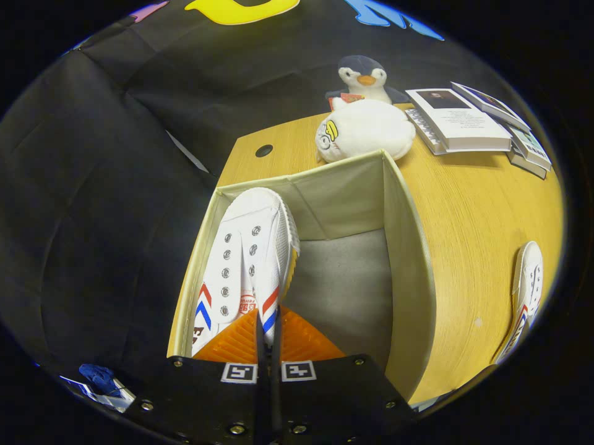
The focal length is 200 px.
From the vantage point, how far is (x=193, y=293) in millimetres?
174

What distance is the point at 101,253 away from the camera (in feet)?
1.429

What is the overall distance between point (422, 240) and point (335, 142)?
0.290 meters

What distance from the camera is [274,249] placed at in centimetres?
14.0

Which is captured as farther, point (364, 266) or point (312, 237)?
point (312, 237)

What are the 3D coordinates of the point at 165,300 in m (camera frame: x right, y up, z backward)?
(-0.518, -0.363, -0.634)

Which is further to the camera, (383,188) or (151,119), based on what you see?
(151,119)

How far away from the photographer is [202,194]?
0.873 m

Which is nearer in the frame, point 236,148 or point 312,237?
point 312,237

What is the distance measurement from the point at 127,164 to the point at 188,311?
2.383 ft

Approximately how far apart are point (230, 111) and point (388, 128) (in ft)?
1.966

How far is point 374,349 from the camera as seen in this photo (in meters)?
0.219

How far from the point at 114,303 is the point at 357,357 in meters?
0.780

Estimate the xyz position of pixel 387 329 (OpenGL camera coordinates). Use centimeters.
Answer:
(13.4, -16.8, -22.8)

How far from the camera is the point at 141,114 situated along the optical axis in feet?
1.766

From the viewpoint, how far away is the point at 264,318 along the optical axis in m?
0.112

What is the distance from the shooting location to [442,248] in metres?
0.255

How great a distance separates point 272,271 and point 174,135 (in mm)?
935

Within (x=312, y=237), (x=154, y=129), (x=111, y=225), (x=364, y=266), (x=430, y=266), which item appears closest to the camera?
(x=430, y=266)

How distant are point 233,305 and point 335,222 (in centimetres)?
19.8

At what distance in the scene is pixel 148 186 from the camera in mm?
619

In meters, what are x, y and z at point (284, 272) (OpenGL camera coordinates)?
(-0.008, -0.039, -0.135)

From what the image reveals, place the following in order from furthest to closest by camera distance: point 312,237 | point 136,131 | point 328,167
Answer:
point 136,131 → point 312,237 → point 328,167
